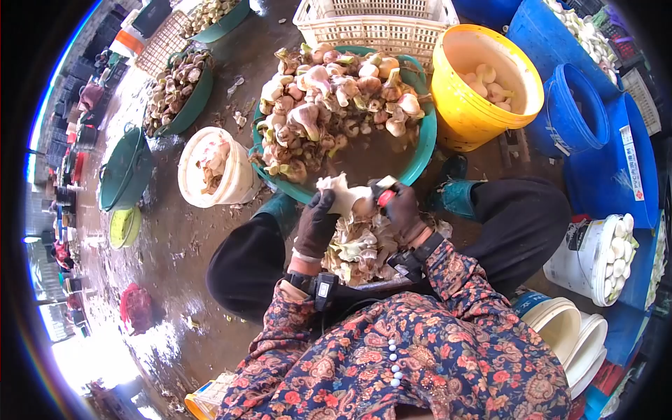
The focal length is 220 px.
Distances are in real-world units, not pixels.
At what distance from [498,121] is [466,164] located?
0.924 feet

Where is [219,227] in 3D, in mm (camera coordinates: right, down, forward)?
(-568, 64, 783)

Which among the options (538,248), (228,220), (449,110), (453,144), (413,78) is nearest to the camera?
(538,248)

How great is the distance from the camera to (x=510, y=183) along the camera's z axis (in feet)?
1.170

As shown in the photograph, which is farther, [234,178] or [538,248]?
[234,178]

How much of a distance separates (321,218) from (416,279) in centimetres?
20.5

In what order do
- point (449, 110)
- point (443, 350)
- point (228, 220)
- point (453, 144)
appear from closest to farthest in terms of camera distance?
point (443, 350)
point (449, 110)
point (453, 144)
point (228, 220)

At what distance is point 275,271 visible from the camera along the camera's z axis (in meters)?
0.457

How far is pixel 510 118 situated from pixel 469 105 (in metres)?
0.102

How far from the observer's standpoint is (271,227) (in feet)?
1.588

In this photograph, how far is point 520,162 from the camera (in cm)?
62.7

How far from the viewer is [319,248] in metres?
0.391

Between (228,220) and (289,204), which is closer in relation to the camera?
(289,204)

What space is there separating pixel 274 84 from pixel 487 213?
2.007 feet

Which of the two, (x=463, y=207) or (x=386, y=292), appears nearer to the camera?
(x=463, y=207)

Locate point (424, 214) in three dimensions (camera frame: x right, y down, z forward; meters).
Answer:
(0.233, 0.006, 0.689)

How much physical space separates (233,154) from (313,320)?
1.586 ft

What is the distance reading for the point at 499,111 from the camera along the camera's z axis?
0.342 metres

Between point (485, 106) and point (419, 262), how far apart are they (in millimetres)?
350

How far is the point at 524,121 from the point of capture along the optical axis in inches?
13.74

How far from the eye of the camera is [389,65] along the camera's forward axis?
48.8cm

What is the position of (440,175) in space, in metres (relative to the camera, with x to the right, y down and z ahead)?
(0.278, -0.120, 0.649)

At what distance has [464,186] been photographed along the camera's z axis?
1.509ft
